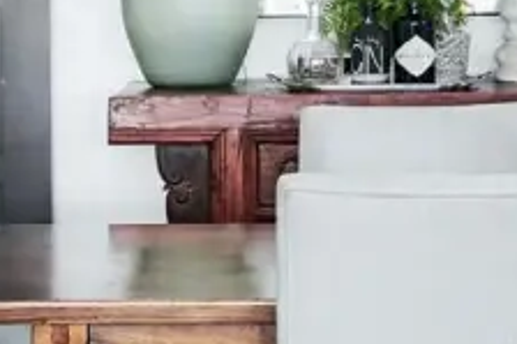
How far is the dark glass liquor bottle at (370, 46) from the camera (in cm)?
449.6
